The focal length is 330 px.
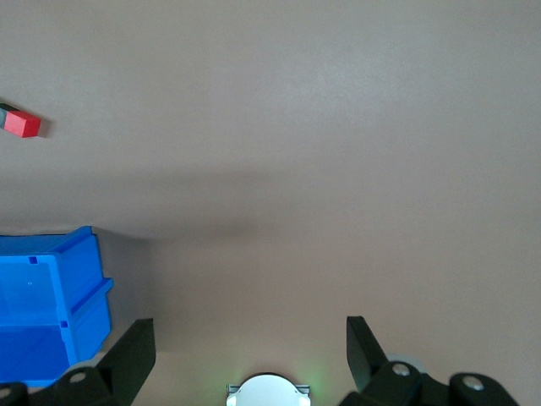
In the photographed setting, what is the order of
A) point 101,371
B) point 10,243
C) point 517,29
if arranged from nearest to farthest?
point 101,371 → point 517,29 → point 10,243

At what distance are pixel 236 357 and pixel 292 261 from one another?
26.2cm

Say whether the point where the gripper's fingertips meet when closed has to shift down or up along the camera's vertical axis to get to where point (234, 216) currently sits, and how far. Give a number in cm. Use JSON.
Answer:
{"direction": "up", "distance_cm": 3.7}

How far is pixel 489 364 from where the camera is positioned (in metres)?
0.70

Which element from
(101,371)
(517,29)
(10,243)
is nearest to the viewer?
(101,371)

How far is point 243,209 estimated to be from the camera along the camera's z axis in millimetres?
636

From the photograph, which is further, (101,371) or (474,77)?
(474,77)

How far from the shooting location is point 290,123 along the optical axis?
0.59 metres

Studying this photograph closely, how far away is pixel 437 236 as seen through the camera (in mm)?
636

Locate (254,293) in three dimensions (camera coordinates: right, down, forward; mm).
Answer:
(-37, 185, 681)

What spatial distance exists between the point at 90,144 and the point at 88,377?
2.006 feet

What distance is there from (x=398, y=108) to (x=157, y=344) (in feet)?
2.28

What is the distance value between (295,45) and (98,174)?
439mm

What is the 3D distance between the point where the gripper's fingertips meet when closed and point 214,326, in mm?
589

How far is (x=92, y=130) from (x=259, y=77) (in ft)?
1.07

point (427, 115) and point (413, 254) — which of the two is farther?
point (413, 254)

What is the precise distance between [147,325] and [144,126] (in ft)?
1.74

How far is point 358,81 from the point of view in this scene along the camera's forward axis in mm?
569

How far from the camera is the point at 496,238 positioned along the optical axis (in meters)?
0.63

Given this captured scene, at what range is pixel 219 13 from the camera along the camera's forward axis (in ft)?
1.80

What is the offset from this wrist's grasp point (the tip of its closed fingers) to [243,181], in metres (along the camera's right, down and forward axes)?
(-0.044, -0.103, 0.458)

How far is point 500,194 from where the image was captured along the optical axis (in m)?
0.61

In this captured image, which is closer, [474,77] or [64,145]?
[474,77]

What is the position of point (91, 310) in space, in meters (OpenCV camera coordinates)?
(-0.347, 0.204, 0.622)

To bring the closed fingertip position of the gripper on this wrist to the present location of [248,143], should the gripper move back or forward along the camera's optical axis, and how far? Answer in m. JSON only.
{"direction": "forward", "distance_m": 0.440}

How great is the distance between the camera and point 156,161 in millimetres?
618

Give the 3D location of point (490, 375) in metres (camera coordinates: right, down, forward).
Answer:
(0.478, 0.374, 0.710)
